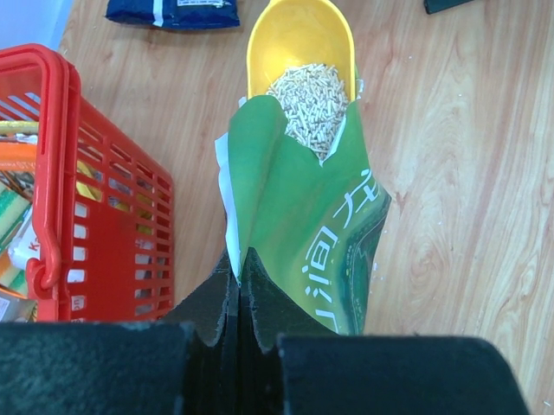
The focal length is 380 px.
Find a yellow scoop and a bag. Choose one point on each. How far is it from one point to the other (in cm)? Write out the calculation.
Yellow scoop: at (301, 32), depth ≈ 21.5 cm
Bag: at (305, 207), depth ≈ 18.8 cm
Offset across the image ≈ 10.2 cm
Depth offset = 21.5 - 18.8 = 2.7 cm
Distance = √(offset across the image² + depth offset²) = √(10.2² + 2.7²) = 10.6 cm
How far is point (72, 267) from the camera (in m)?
0.248
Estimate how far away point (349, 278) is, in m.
0.270
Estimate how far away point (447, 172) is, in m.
0.387
